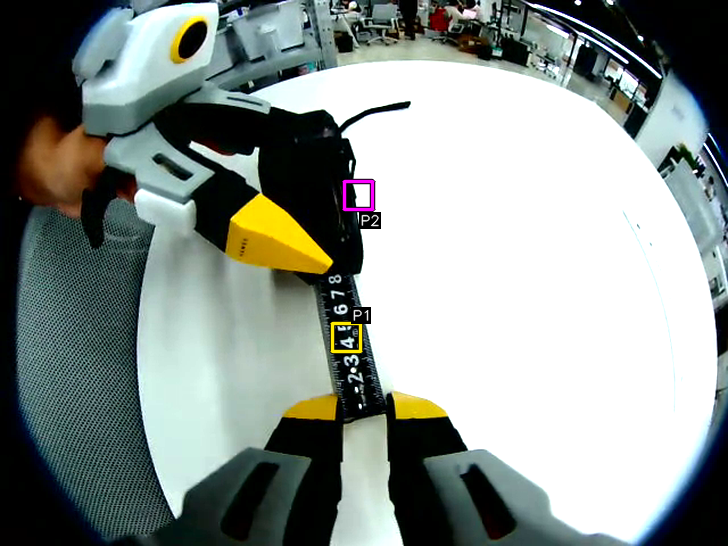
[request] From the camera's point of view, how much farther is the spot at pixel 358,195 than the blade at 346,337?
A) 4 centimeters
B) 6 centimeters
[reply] B) 6 centimeters
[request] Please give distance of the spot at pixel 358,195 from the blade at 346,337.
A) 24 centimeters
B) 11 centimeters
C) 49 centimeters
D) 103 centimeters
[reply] B) 11 centimeters
